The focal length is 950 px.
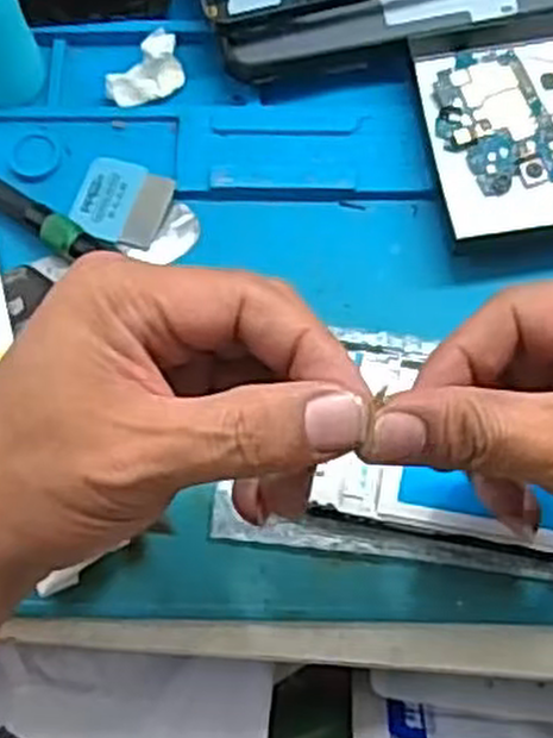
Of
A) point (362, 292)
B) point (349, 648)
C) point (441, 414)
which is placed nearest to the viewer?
point (441, 414)

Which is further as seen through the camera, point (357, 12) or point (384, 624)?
point (357, 12)

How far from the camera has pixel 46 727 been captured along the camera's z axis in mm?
394

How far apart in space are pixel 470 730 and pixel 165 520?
6.07 inches

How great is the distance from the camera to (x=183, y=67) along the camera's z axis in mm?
452

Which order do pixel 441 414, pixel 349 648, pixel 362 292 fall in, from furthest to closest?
pixel 362 292, pixel 349 648, pixel 441 414

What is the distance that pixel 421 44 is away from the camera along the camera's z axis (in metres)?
0.44

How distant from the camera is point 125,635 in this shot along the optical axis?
0.37 metres

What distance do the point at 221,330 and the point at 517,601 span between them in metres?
0.17

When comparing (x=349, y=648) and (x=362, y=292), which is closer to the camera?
(x=349, y=648)

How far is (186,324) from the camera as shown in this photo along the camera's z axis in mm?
278

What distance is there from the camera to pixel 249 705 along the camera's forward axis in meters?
0.40

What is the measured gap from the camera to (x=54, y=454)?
261 millimetres

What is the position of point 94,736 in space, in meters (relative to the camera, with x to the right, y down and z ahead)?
(-0.077, 0.156, 0.393)

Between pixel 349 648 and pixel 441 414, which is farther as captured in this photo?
pixel 349 648

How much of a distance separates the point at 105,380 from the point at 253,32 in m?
0.24

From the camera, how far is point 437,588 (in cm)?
36.8

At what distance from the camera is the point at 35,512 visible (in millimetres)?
265

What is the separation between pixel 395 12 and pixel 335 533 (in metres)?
0.24

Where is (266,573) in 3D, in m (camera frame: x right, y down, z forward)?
(-0.004, 0.081, 0.372)

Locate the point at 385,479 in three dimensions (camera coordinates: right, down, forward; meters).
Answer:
(0.043, 0.044, 0.376)

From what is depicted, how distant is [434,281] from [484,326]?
0.12 m

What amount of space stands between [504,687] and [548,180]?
0.726 feet
